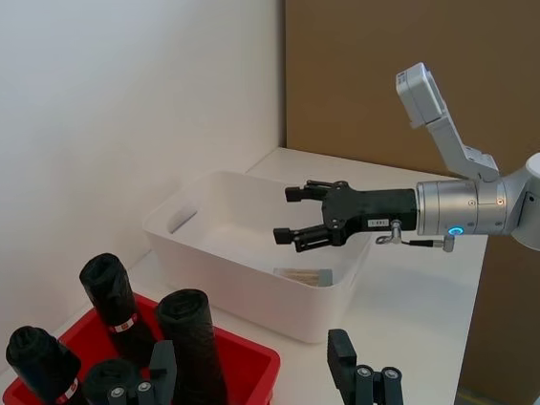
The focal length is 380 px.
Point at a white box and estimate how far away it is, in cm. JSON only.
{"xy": [209, 234], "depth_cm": 67.8}
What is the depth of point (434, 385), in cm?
43.0
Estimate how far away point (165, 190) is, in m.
0.672
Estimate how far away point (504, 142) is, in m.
0.724
